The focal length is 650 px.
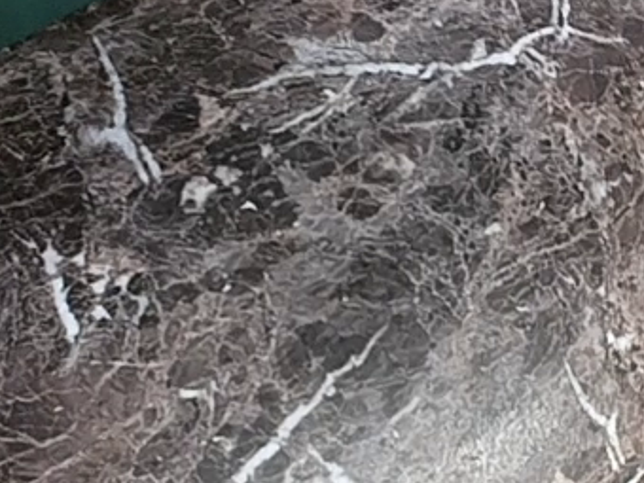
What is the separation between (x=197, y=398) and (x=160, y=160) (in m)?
0.10

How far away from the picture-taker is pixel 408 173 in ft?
0.95

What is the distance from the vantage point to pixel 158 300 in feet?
0.84

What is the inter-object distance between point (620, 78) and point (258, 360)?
0.813 ft

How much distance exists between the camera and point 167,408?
9.97 inches

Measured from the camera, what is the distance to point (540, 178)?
0.31m

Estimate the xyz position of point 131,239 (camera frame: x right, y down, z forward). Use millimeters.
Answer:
(-77, -1, 257)

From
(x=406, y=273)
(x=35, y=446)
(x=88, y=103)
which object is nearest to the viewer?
(x=35, y=446)

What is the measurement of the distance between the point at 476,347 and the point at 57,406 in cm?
18.4

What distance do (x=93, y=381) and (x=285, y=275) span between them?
0.09m

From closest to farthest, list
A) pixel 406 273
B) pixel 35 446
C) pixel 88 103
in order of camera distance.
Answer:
1. pixel 35 446
2. pixel 88 103
3. pixel 406 273

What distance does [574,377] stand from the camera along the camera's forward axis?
0.988 ft

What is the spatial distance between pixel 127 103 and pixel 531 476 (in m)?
0.25

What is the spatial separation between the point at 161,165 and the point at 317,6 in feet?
0.34

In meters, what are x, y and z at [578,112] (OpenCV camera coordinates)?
(0.135, -0.067, 0.320)

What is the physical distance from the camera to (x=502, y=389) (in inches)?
11.43

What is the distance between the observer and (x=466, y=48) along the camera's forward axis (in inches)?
12.08

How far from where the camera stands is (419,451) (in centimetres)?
27.7

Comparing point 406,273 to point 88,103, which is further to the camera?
point 406,273

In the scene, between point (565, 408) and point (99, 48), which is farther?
point (565, 408)

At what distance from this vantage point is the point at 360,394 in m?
0.27

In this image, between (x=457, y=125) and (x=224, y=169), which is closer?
(x=224, y=169)

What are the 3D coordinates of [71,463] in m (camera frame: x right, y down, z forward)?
(-0.102, 0.090, 0.241)
